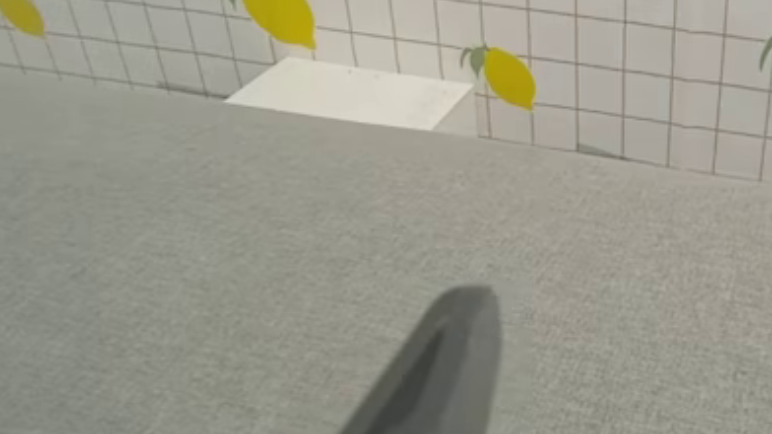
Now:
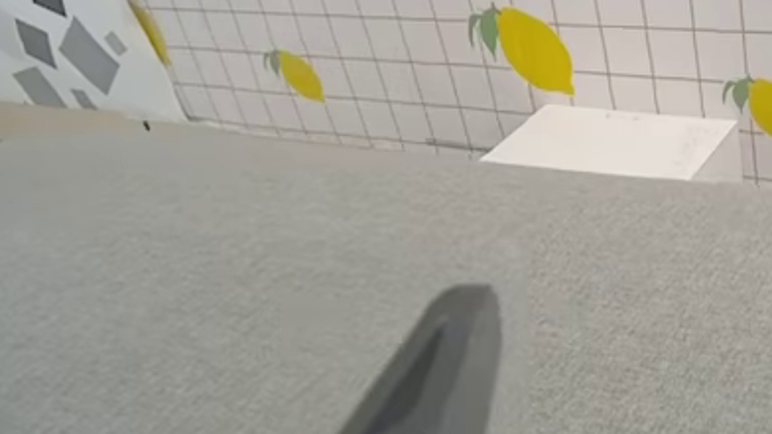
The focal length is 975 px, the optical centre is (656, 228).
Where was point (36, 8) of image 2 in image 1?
out of view
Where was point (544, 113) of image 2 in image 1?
[285, 65]
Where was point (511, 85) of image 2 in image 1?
[250, 35]
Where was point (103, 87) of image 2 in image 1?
out of view
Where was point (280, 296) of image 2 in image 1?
[39, 213]
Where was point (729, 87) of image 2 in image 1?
[466, 53]
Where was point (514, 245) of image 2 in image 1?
[255, 178]
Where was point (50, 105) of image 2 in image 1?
out of view
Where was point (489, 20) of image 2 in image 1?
out of view
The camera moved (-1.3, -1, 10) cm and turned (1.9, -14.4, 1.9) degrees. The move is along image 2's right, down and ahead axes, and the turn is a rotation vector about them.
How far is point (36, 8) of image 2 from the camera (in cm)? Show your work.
In image 1: out of view, so can't triangulate
Estimated depth ≈ 127.7 cm
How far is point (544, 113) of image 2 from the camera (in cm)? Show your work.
In image 1: (285, 65)
Lens distortion: small
Corrected for the turn = (285, 65) rotated by (-1.9, 14.4, -1.9) degrees = (543, 115)
Parallax in y = 115 - 113 = 2 px, too small to triangulate
Estimated depth ≈ 100.3 cm
